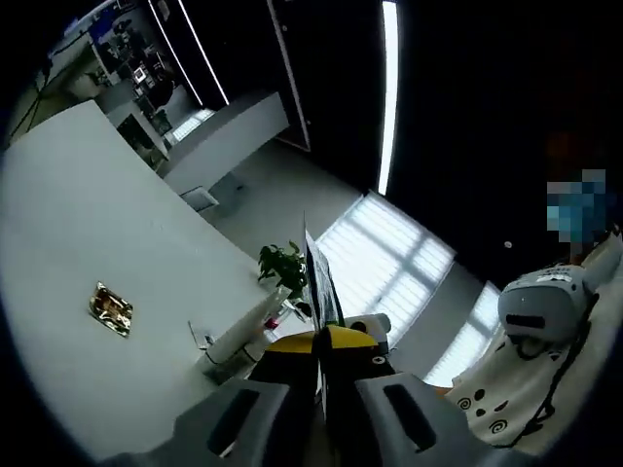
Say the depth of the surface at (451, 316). 216.3 cm.
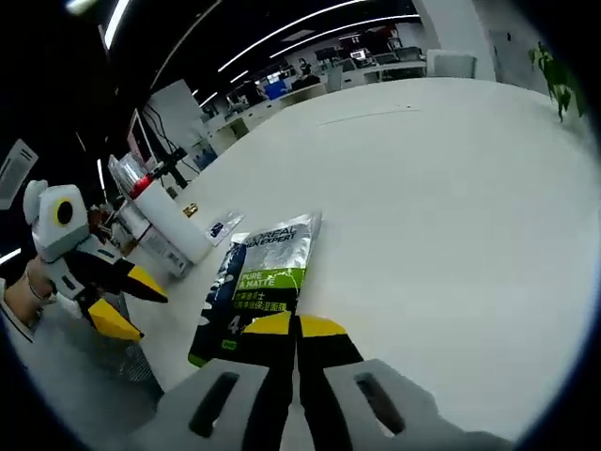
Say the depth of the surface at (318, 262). 15.9 cm.
